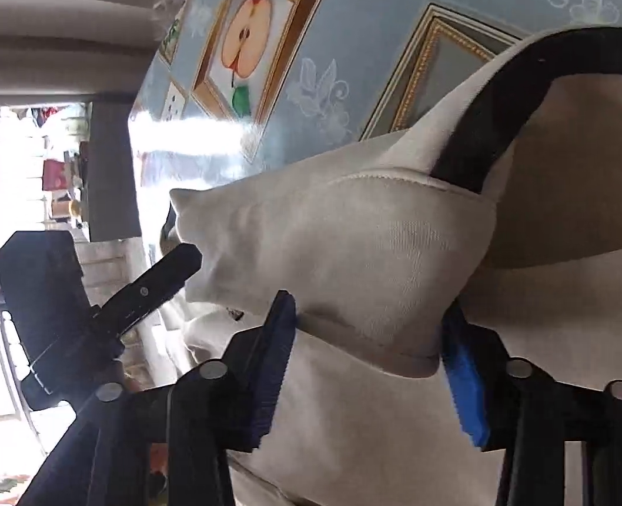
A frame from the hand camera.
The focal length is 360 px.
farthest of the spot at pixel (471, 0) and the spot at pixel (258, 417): spot at pixel (471, 0)
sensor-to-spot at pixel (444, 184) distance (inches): 3.5
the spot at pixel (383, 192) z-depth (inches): 3.9
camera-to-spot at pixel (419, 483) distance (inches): 6.0
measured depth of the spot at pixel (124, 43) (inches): 51.6
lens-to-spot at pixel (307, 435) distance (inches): 8.5
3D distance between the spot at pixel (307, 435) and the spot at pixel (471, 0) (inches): 10.1
